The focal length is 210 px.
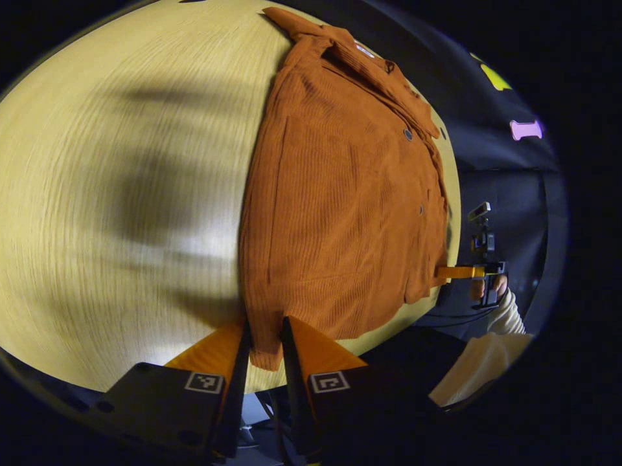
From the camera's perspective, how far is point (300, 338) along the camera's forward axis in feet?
0.331

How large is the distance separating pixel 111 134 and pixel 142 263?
0.081 metres

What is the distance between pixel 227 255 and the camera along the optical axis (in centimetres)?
10.8

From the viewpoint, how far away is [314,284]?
0.145 meters

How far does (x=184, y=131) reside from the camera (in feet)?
0.267

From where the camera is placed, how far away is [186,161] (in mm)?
86

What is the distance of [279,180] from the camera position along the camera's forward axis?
0.390ft

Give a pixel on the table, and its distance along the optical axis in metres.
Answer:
[102,194], 0.059 metres

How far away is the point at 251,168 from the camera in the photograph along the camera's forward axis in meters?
0.109

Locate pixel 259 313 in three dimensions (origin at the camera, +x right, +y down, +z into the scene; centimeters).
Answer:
(-3.1, 5.9, 12.0)

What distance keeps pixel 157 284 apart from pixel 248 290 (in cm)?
5.4

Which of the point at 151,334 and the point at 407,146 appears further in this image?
the point at 407,146

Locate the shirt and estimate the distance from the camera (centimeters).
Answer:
(341, 194), 15.0 centimeters

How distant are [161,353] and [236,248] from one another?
0.321 ft

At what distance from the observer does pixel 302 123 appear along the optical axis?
12.5 centimetres

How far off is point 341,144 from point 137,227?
152 mm

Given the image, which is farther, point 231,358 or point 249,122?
point 249,122

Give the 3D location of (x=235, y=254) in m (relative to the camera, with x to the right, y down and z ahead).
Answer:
(-0.043, 0.014, 0.112)
